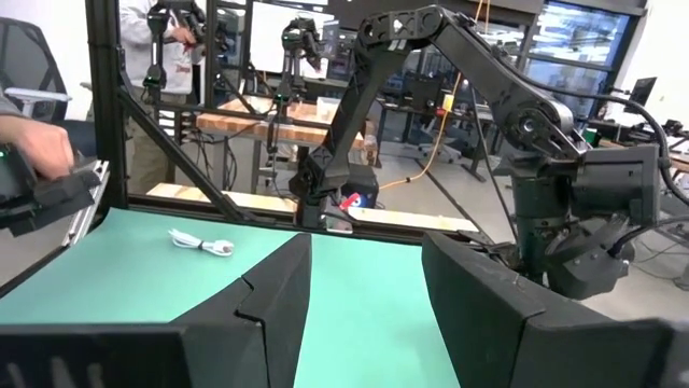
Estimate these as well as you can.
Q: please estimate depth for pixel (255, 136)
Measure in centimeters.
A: 165.3 centimeters
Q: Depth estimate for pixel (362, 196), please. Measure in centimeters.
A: 217.3 centimeters
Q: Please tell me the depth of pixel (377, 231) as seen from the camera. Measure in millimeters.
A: 720 millimeters
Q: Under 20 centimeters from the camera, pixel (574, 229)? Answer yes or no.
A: no
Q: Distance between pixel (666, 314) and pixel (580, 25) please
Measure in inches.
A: 158.2 inches
